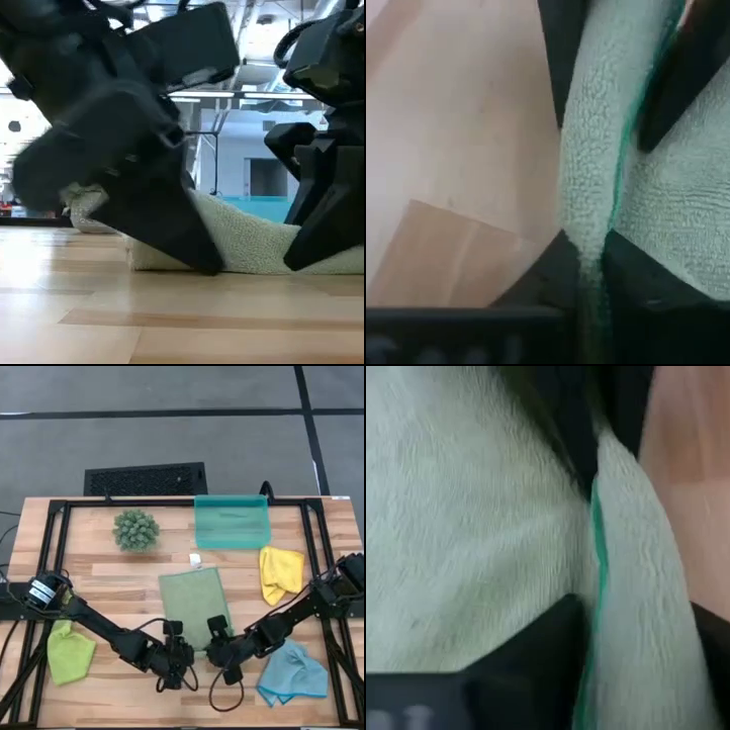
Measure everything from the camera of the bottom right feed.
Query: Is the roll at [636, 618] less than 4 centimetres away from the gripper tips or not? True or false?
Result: true
